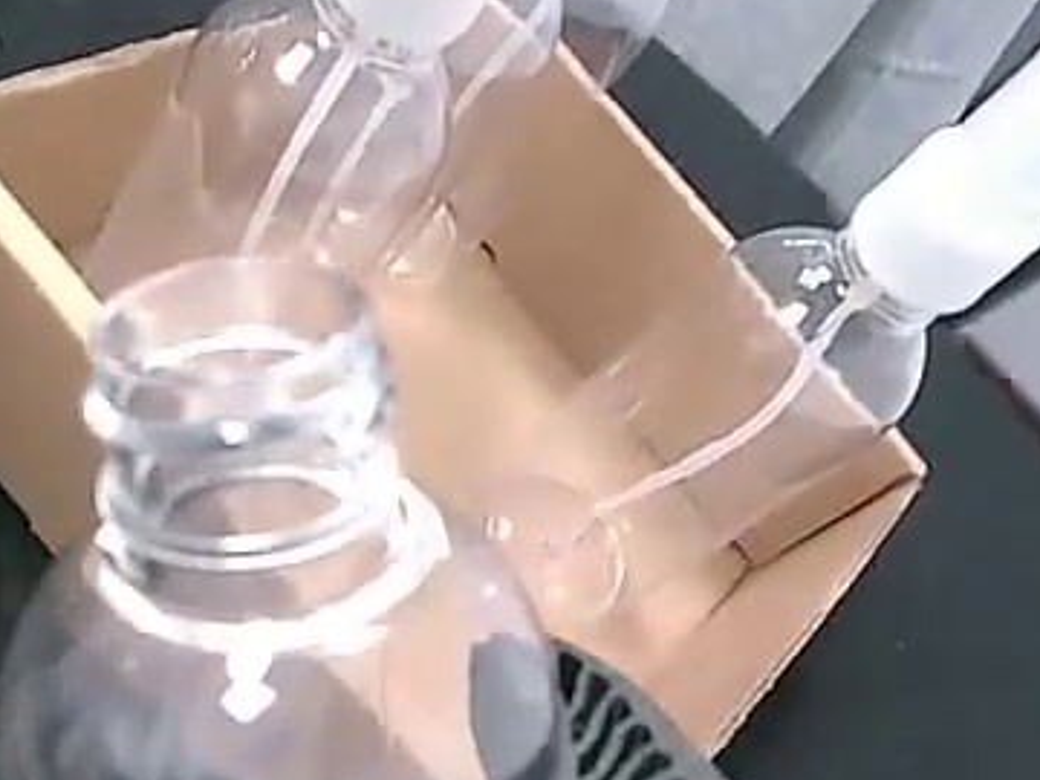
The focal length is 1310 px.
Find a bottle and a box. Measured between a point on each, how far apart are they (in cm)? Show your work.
Bottle: at (296, 143), depth ≈ 19.0 cm
Box: at (483, 351), depth ≈ 31.3 cm
Gap across the image ≈ 4.3 cm
Depth gap = 31.3 - 19.0 = 12.3 cm
Total distance = √(gap across the image² + depth gap²) = √(4.3² + 12.3²) = 13.0 cm
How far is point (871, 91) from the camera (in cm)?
56.5
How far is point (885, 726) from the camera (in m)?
0.315
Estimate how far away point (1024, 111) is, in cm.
18.9
